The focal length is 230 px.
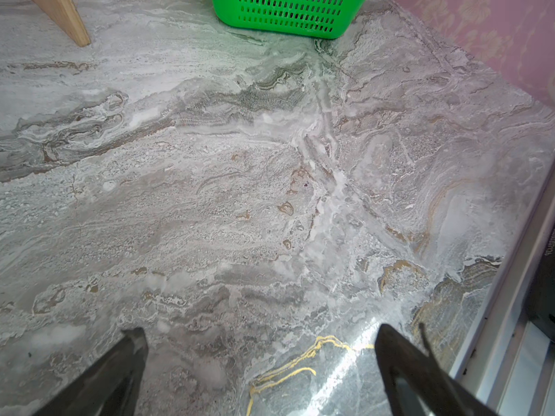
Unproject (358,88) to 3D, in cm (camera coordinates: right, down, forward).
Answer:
(11.1, -15.6, 33.0)

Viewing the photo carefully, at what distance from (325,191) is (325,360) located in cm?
14.3

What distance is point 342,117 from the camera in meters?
0.301

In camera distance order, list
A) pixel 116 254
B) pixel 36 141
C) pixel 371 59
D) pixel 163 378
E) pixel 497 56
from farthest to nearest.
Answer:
pixel 497 56
pixel 371 59
pixel 36 141
pixel 116 254
pixel 163 378

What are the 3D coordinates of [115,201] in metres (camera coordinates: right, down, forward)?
(-0.146, -0.006, 0.201)

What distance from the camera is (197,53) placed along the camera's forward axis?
11.60 inches

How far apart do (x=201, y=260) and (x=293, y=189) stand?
0.366 feet

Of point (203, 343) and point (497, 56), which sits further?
point (497, 56)

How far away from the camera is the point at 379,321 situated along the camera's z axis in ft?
0.687

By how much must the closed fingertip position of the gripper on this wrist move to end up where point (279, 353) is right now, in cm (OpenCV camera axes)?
(0.7, 5.7, 8.7)

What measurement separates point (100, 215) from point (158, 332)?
10.6 cm

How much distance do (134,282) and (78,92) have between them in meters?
0.207

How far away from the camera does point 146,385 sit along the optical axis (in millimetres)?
158

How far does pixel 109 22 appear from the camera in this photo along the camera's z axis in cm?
28.6

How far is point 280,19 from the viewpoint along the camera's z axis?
12.66 inches

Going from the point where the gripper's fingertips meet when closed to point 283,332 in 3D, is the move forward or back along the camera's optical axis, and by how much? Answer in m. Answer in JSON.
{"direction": "forward", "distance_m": 0.094}

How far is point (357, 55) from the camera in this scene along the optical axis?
0.361 m

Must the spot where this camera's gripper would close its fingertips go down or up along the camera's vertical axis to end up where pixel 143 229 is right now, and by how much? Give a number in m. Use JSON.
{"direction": "up", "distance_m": 0.032}

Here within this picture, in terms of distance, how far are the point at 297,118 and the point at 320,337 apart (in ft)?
0.721

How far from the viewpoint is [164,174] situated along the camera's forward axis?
221 mm

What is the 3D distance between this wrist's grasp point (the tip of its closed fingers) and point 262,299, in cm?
10.3

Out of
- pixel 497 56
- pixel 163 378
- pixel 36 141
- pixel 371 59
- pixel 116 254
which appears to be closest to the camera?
pixel 163 378

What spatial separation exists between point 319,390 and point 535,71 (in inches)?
23.64

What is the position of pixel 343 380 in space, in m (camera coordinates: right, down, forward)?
(0.050, 0.124, 0.186)

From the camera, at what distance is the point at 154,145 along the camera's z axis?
0.756ft

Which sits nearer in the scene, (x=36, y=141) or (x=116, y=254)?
(x=116, y=254)

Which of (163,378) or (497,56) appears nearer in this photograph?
(163,378)
